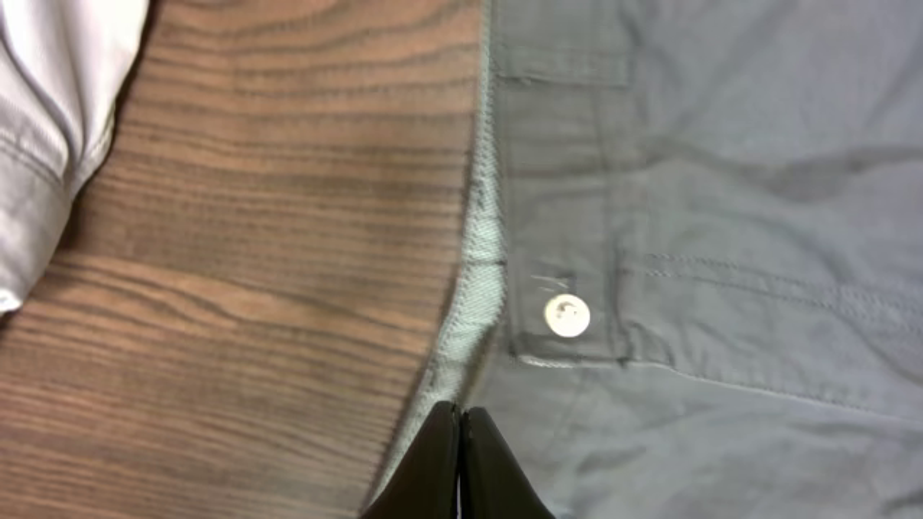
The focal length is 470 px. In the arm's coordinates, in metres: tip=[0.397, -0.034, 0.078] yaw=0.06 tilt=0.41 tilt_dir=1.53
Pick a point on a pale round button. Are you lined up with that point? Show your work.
Pale round button: at (566, 309)
Where the gripper would land: (451, 338)
Offset right in the picture ≈ 0.044 m
Offset up in the picture ≈ 0.011 m
Picture right, in the arm's axes = (cos(yaw), sin(yaw)) = (cos(0.06), sin(0.06)) = (0.998, 0.060)
Picture up, in the arm's axes = (-sin(yaw), cos(yaw)) = (-0.060, 0.998)
Move = offset right × picture right + offset up × picture up = 0.044 × (0.998, 0.060) + 0.011 × (-0.060, 0.998) = (0.043, 0.014) m
New position = tip + move = (0.397, -0.034) + (0.043, 0.014) = (0.440, -0.020) m
Length of the move = √(0.043² + 0.014²) = 0.045 m
Lined up (within 0.02 m)? 0.045 ≥ 0.02, so no
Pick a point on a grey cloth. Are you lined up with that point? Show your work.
Grey cloth: at (707, 121)
Where the gripper would land: (451, 338)
Offset right in the picture ≈ 0.098 m
Offset up in the picture ≈ 0.084 m
Picture right, in the arm's axes = (cos(yaw), sin(yaw)) = (cos(0.06), sin(0.06)) = (0.998, 0.060)
Picture up, in the arm's axes = (-sin(yaw), cos(yaw)) = (-0.060, 0.998)
Move = offset right × picture right + offset up × picture up = 0.098 × (0.998, 0.060) + 0.084 × (-0.060, 0.998) = (0.093, 0.090) m
New position = tip + move = (0.397, -0.034) + (0.093, 0.090) = (0.490, 0.056) m
Length of the move = √(0.093² + 0.090²) = 0.129 m
Lined up (within 0.02 m)? 0.129 ≥ 0.02, so no
